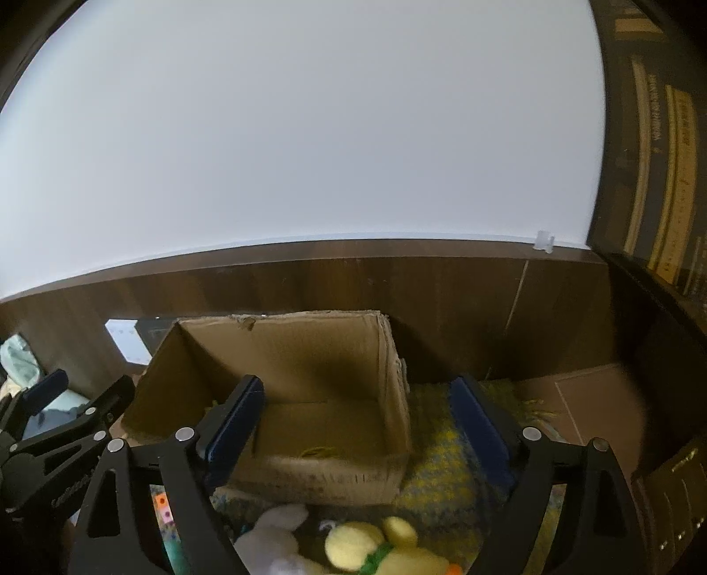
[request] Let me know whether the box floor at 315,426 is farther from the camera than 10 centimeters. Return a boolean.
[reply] true
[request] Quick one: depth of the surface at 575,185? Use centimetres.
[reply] approx. 23.3 centimeters
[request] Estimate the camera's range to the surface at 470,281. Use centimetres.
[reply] approx. 26.3 centimeters
